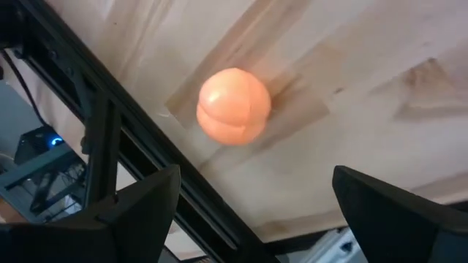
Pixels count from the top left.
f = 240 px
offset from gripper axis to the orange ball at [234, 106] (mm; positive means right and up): (-12, 17)
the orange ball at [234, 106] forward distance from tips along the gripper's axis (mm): 66
